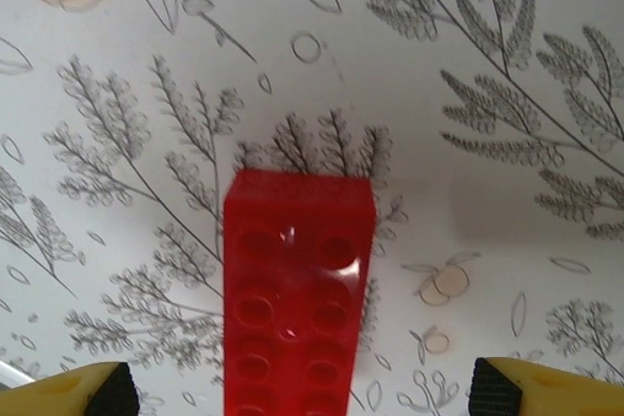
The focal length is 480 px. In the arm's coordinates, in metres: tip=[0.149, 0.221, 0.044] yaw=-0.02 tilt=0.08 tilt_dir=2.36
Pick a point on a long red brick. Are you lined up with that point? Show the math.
Long red brick: pixel (297, 298)
Going straight down, the gripper lands at: (307, 326)
Offset right in the image ≈ -0.002 m
Offset up in the image ≈ 0.007 m
Image right, in the arm's axes = (cos(yaw), sin(yaw)) = (cos(-0.02), sin(-0.02)) = (1.000, -0.020)
Image up, in the arm's axes = (-sin(yaw), cos(yaw)) = (0.020, 1.000)
Move = offset right × image right + offset up × image up = -0.002 × (1.000, -0.020) + 0.007 × (0.020, 1.000) = (-0.002, 0.007) m
Target = tip + move = (0.149, 0.221) + (-0.002, 0.007) = (0.147, 0.228) m
Distance to move = √((-0.002)² + 0.007²) = 0.007 m
Lined up (within 0.02 m)? 0.007 < 0.02, so yes
